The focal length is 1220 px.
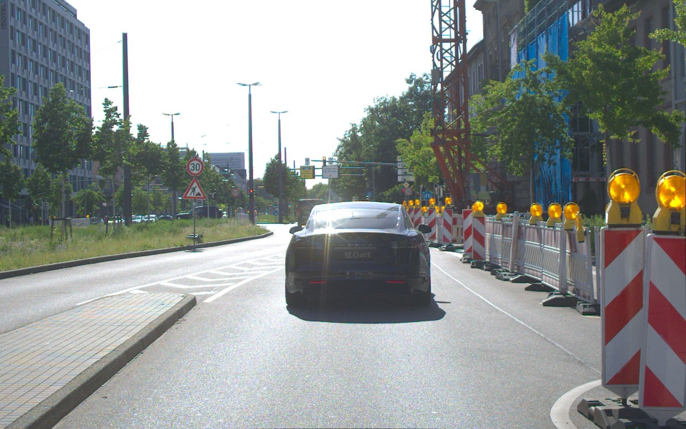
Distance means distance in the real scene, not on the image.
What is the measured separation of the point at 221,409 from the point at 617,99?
2362cm

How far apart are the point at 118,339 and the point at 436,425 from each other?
15.8ft

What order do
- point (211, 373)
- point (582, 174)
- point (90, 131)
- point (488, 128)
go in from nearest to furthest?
point (211, 373)
point (90, 131)
point (582, 174)
point (488, 128)

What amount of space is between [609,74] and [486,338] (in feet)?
61.2

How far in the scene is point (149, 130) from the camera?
207 feet

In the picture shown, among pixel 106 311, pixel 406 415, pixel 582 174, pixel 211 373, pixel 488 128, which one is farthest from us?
pixel 488 128

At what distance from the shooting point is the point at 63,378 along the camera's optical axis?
30.9 ft

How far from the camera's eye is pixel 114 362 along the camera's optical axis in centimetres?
1026

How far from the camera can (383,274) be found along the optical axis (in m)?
15.5

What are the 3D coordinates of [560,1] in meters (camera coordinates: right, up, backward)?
(9.14, 8.62, -51.03)

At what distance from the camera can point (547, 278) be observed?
2094 centimetres

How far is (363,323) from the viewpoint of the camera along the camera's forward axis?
14.4 meters

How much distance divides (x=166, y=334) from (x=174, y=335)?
1.28 feet

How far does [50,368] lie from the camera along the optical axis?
32.5 feet

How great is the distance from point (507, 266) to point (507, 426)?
57.9 ft

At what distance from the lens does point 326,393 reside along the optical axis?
9.34 m

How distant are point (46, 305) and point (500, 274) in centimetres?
997

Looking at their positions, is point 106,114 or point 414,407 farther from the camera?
point 106,114

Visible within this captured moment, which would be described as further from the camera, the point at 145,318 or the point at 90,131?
the point at 90,131

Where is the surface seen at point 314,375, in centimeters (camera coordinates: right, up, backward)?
(-22, -139, -1032)

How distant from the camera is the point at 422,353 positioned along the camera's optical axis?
38.4 feet

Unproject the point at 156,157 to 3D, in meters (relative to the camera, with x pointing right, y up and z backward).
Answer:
(-9.43, 2.69, -62.68)

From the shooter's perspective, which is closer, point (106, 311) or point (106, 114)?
point (106, 311)
